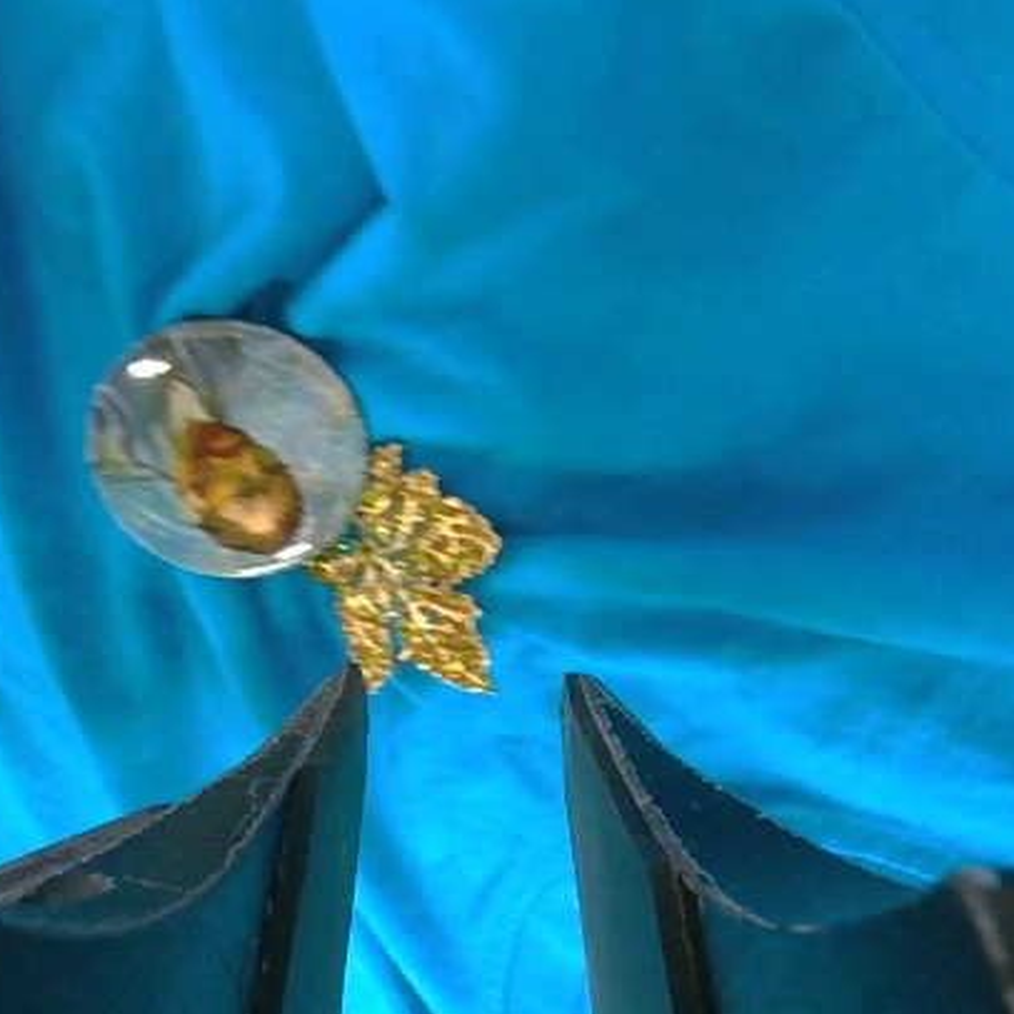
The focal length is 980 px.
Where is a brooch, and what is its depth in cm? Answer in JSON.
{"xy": [236, 465], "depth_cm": 15.7}
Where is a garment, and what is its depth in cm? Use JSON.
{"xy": [822, 298], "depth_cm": 11.7}
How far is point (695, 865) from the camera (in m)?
0.078
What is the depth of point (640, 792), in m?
0.096
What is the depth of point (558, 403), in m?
0.139
